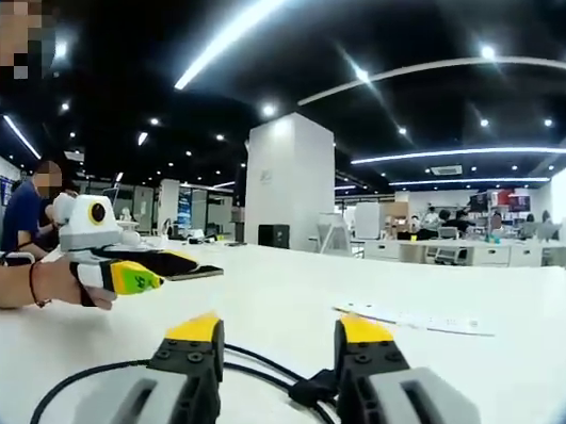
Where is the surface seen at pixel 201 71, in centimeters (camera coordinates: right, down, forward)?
(-102.5, -180.6, 234.4)

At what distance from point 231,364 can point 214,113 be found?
3796 mm

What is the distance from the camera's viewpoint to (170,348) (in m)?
0.065

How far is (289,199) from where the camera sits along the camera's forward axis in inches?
118.63

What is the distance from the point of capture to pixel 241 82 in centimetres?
264.7

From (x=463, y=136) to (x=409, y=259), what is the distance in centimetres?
332.4

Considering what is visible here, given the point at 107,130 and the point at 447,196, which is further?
the point at 447,196

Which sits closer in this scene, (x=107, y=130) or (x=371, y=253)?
(x=371, y=253)

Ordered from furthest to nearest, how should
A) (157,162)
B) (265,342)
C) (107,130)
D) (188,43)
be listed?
(157,162) → (107,130) → (188,43) → (265,342)

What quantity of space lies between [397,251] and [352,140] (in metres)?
2.942

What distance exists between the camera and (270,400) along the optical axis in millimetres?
143

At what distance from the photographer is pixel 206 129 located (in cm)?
385.7

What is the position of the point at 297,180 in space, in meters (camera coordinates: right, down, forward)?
(0.206, -0.431, 3.072)

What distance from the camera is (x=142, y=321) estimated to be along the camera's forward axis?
0.834 ft

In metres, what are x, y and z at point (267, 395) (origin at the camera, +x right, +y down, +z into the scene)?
(-0.013, 0.163, 0.150)

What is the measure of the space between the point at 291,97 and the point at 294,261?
2817 millimetres

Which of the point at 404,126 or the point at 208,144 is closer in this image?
the point at 404,126

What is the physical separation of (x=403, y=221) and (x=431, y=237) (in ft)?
1.455

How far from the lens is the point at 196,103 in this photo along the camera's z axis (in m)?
3.057

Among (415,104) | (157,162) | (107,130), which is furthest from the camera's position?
(157,162)

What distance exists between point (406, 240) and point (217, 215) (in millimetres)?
4017

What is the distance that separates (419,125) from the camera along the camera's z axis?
3.360 m

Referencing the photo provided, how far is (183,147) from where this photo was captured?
4.513 m
